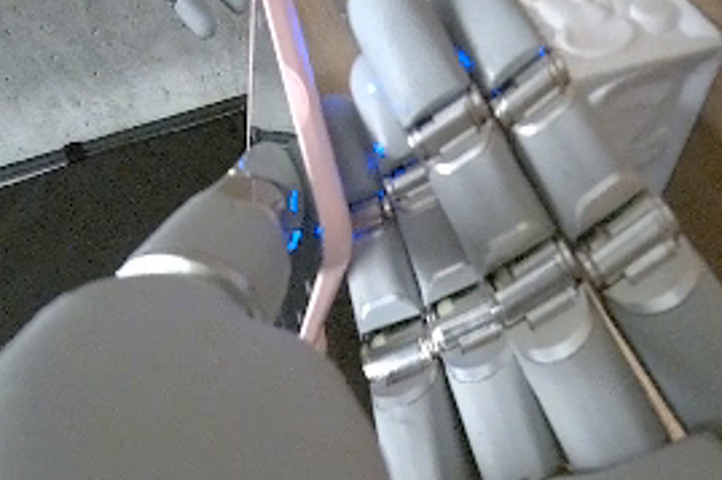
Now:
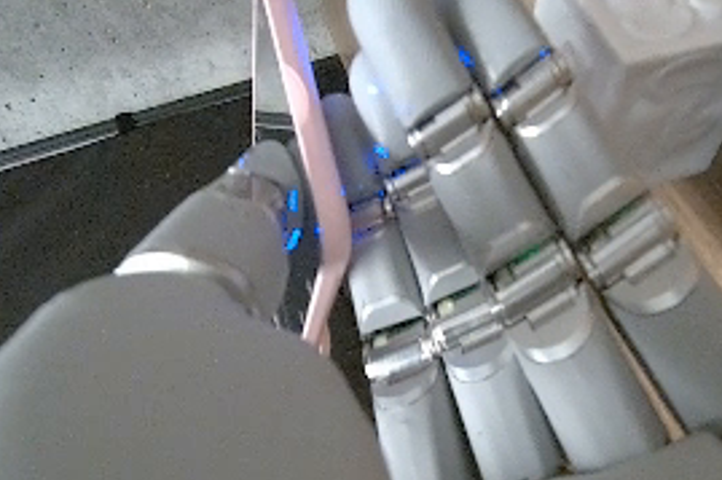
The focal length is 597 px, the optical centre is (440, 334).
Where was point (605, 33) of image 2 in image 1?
hidden
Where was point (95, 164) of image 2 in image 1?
[44, 197]
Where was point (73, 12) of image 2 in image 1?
[17, 39]
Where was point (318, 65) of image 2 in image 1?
hidden
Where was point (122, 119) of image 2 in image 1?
[71, 149]
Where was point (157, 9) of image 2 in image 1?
[106, 36]
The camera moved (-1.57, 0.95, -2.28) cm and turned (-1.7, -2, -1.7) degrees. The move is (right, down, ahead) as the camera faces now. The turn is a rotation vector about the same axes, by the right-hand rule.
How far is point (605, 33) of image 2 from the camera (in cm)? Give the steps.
Same point in image 1: hidden, so can't triangulate
Depth by eye ≈ 17.0 cm
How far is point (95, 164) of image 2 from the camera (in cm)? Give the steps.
Same point in image 1: (44, 197)
Lens distortion: small, but non-square pixels can throw off triangulation
Depth by eye ≈ 82.1 cm
